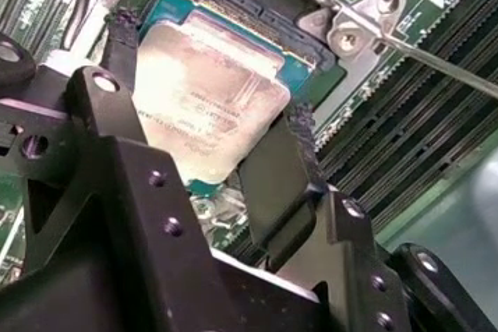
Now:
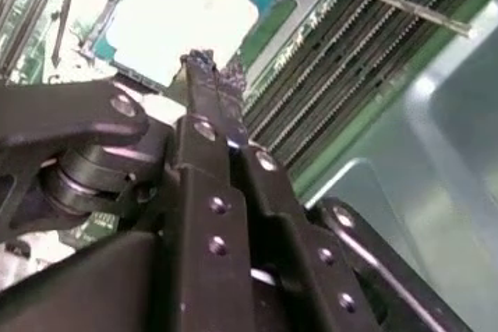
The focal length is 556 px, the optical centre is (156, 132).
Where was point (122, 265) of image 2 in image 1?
on the gripper
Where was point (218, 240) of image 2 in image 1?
on the gripper
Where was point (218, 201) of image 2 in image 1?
on the gripper
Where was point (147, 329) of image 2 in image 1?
on the gripper
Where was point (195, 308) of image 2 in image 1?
on the gripper
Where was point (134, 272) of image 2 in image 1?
on the gripper
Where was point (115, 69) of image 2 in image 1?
hidden
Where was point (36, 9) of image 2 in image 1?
hidden
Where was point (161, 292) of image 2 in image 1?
on the gripper
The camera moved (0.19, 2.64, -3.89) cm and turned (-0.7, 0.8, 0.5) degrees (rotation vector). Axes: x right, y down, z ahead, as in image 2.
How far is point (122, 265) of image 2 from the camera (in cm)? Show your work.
Same point in image 1: it moves with the camera, so can't triangulate
Depth by eye ≈ 7.9 cm
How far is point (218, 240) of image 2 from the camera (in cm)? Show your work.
Same point in image 1: it moves with the camera, so can't triangulate
Depth by eye ≈ 8.4 cm
